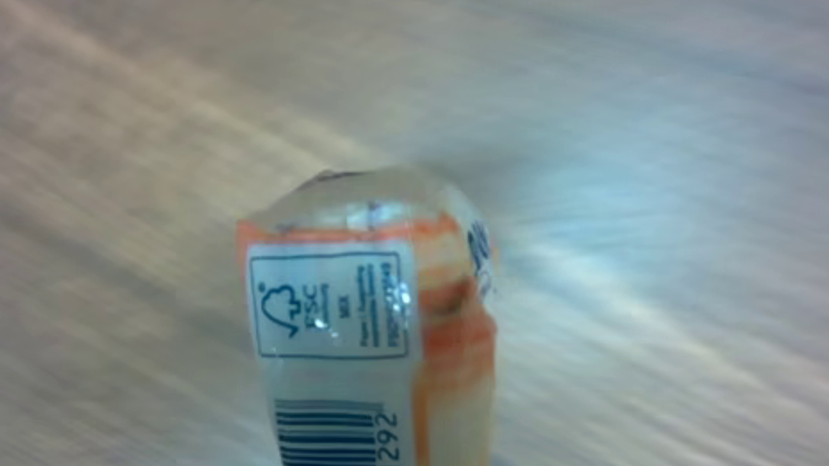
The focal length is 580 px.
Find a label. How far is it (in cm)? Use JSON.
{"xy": [335, 315], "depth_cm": 5.4}
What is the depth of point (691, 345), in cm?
18.5
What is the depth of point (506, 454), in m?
0.192
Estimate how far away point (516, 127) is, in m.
0.187
